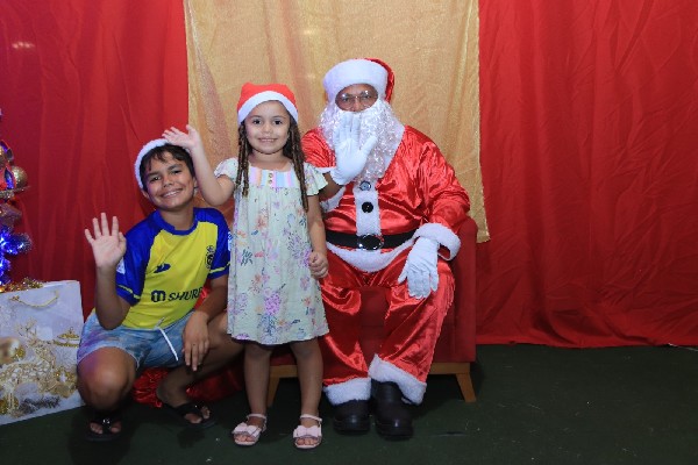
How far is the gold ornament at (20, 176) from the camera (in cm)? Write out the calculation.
Edges: (17, 166), (23, 189)
Actual size ~ 8.9 cm
Apparent size = sqrt((23 - 17)**2 + (189 - 166)**2) = 24 px
Focal length ~ 650 px
Depth = focal length * actual size / apparent size = 650 * 8.9 / 24 = 241.0 cm
